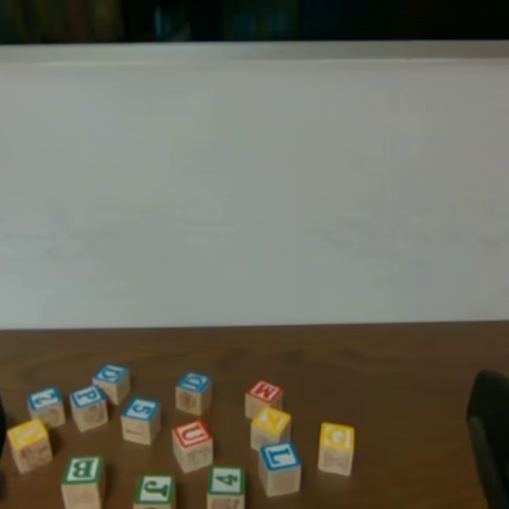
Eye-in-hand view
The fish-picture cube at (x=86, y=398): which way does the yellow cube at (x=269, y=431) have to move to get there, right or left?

left

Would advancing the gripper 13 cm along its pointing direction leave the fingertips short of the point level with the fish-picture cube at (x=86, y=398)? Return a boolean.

true

